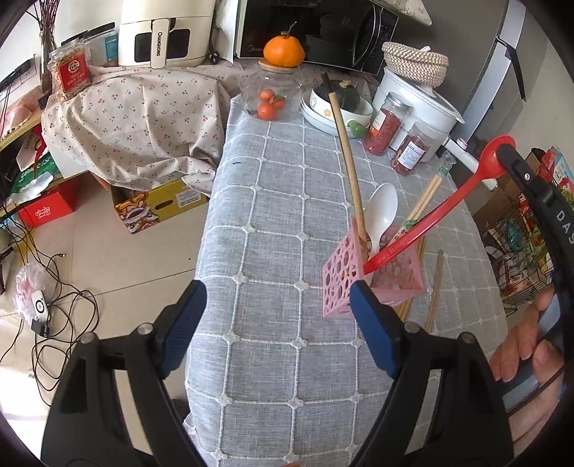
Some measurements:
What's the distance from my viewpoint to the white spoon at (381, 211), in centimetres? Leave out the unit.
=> 18.4
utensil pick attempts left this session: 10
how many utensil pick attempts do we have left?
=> 10 attempts
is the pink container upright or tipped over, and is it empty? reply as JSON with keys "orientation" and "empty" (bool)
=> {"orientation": "upright", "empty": false}
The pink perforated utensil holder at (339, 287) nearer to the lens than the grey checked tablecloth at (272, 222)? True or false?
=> true
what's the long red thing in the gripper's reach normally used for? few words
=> Scooping or serving food
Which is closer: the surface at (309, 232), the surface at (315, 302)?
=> surface at (315, 302)
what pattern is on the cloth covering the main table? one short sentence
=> It has a grid of lines with small light motifs where they cross.
